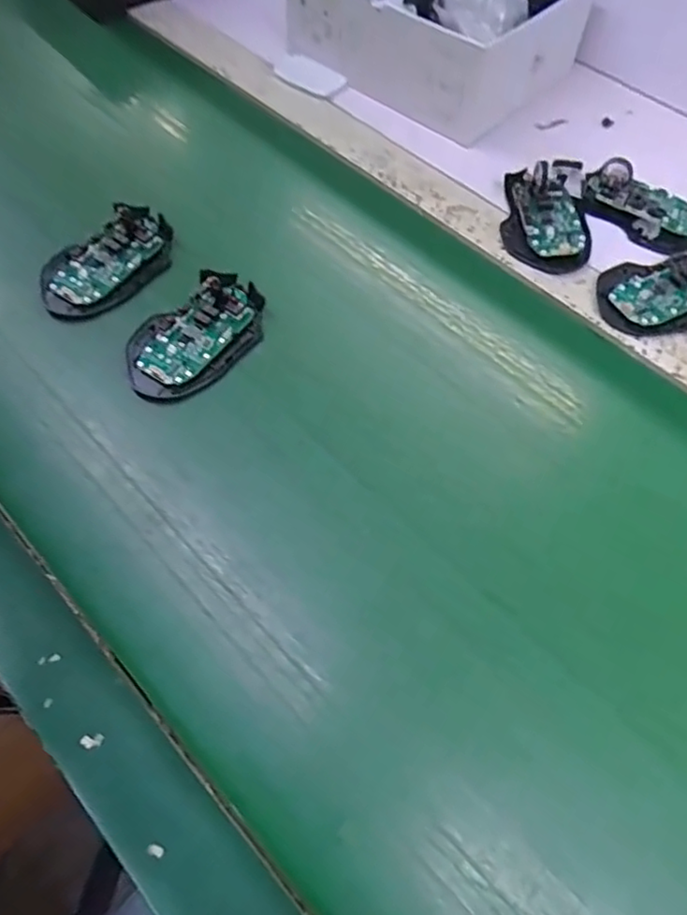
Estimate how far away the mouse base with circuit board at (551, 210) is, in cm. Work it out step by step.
Endpoints: (545, 161), (545, 273)
Real size ≈ 9.4 cm
Size in pixels = 273 − 161 = 112 px
Focal length ≈ 630 px
Depth = focal length × real size / size in pixels = 630 × 9.4 / 112 = 52.9 cm
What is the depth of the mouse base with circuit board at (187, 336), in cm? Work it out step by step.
Endpoints: (134, 393), (255, 286)
Real size ≈ 11.7 cm
Size in pixels = √((255 − 134)² + (393 − 286)²) = 162 px
Depth = focal length × real size / size in pixels = 630 × 11.7 / 162 = 45.5 cm
